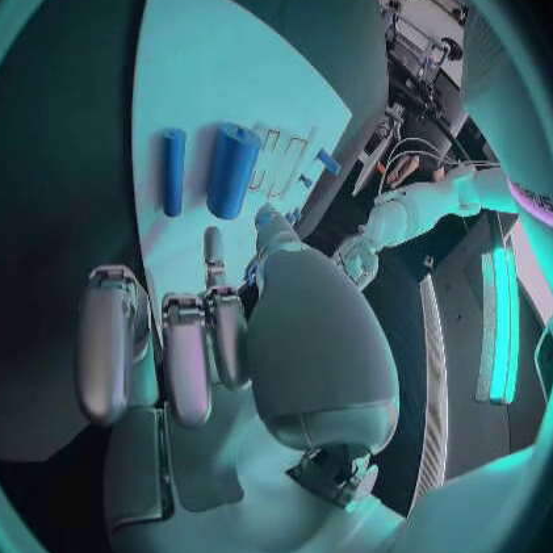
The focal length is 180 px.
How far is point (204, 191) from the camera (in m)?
0.150
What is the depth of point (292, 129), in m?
0.182
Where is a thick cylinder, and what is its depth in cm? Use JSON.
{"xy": [233, 167], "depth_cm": 11.9}
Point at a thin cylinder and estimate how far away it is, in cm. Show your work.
Position in the image: (174, 170)
Opposite edges: (174, 129), (174, 216)
Apparent size = 216 - 129 = 87 px
True size ≈ 4.9 cm
Distance = focal length · true size / apparent size = 180 · 4.9 / 87 = 10.1 cm
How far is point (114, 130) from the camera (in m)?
0.067
